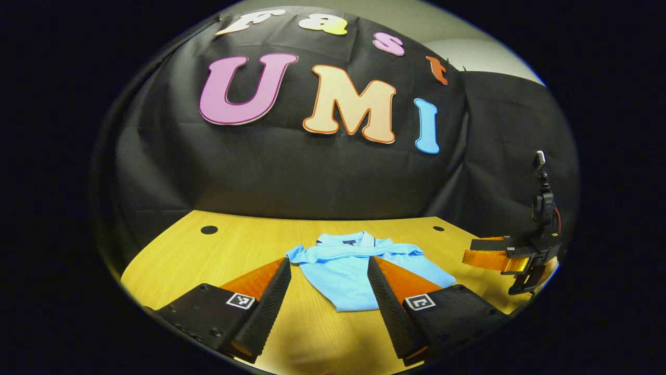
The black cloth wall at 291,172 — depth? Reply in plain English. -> I'd estimate 50.3 centimeters.
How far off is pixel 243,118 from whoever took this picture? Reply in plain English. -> It's about 39.8 centimeters away.
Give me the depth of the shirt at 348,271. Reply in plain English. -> Looks like 31.4 centimeters.
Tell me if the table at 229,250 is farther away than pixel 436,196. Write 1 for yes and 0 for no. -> 0
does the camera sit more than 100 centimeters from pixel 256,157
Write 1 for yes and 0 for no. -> 0
